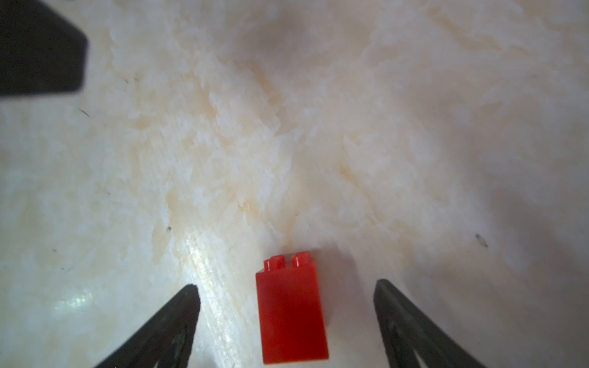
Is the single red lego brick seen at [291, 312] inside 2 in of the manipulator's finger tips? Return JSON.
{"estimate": true}
